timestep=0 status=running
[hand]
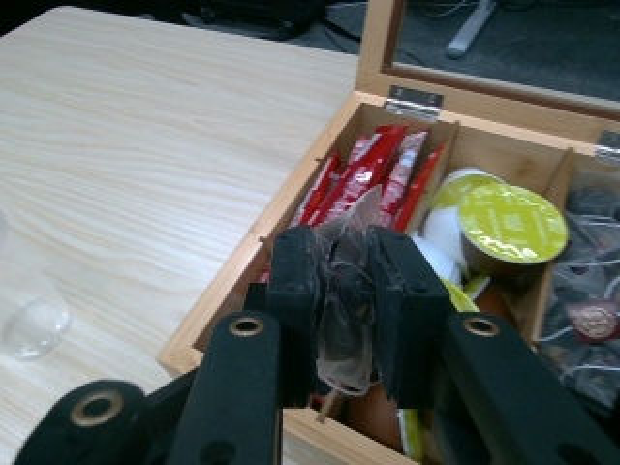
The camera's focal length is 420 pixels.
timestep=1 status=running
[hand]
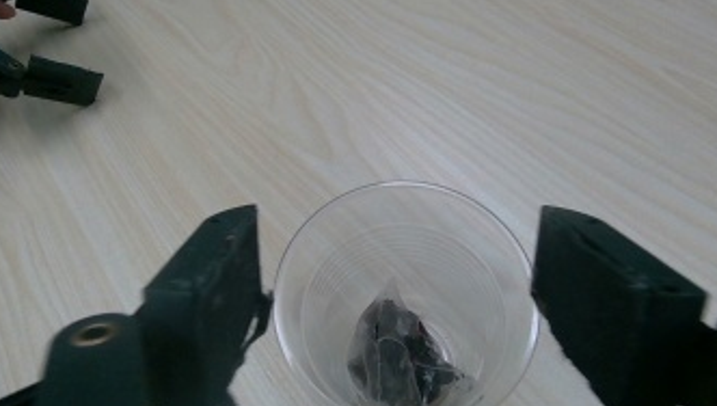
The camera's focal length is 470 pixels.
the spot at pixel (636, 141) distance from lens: 25.8 centimeters
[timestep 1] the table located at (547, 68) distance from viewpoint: 29.0 centimeters
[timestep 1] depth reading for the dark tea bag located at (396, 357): 17.6 centimeters
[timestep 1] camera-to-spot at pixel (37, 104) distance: 30.8 centimeters
